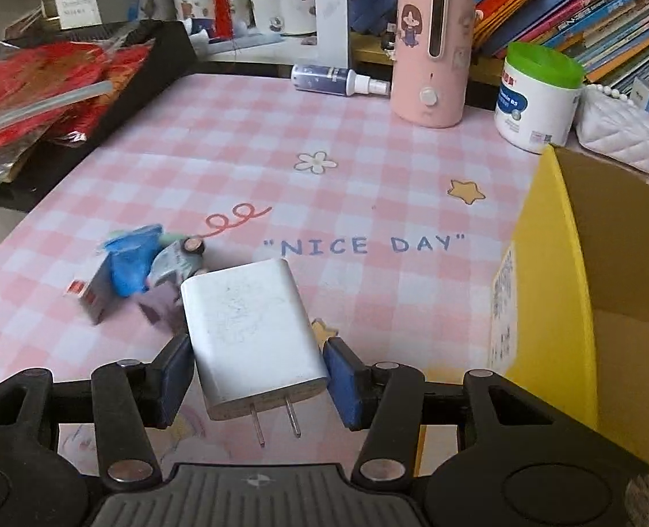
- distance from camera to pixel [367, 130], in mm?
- 449mm, roughly.
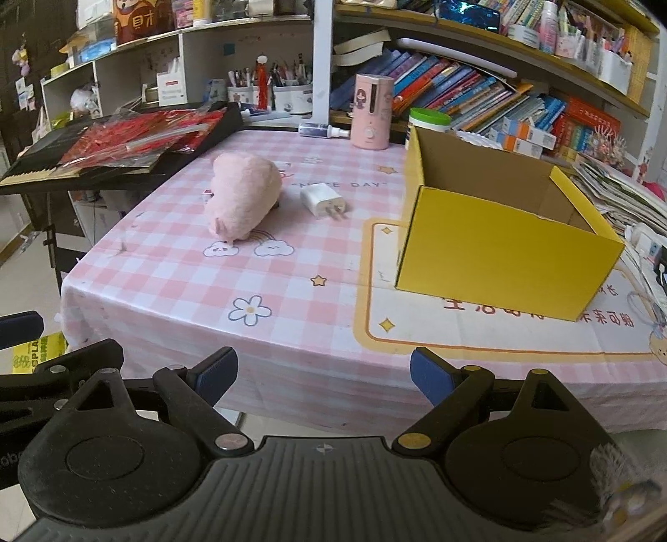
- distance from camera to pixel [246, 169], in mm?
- 318mm, roughly.
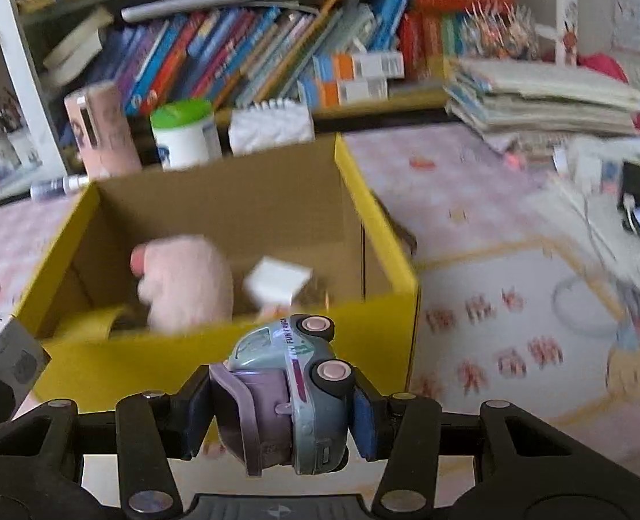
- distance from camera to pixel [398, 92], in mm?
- 725mm, roughly.
